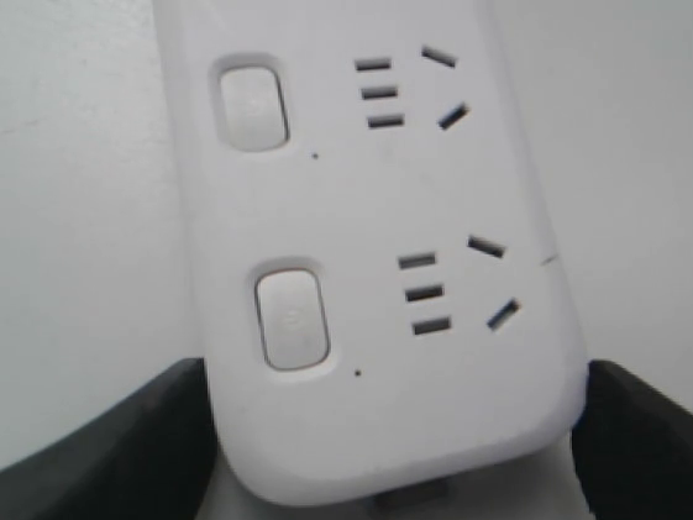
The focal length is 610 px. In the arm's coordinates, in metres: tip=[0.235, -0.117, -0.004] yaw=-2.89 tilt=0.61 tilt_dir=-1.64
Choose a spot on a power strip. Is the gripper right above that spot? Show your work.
Power strip: at (395, 409)
Where the gripper would land: (401, 431)
Error right in the picture ≈ -0.007 m
Error up in the picture ≈ 0.005 m
Picture right, in the arm's axes = (cos(yaw), sin(yaw)) = (cos(-2.89), sin(-2.89)) = (-0.969, -0.249)
Picture up, in the arm's axes = (-sin(yaw), cos(yaw)) = (0.249, -0.969)
Move = error right × picture right + error up × picture up = -0.007 × (-0.969, -0.249) + 0.005 × (0.249, -0.969) = (0.008, -0.003) m
New position = tip + move = (0.235, -0.117) + (0.008, -0.003) = (0.243, -0.120) m
Distance to move = √(0.008² + (-0.003)²) = 0.009 m
Lined up (within 0.02 m)? 0.009 < 0.02, so yes
